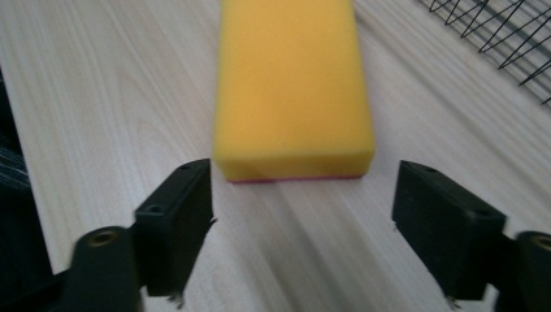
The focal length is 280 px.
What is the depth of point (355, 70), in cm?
13.2
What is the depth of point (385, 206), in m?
0.135
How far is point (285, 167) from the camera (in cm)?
13.0
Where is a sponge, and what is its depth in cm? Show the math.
Position in the image: (293, 83)
Endpoints: (217, 91), (365, 91)
Size in the image = 365 - 217 = 148 px
Physical size ≈ 6.9 cm
Distance = focal length × physical size / size in the image = 280 × 6.9 / 148 = 13.1 cm
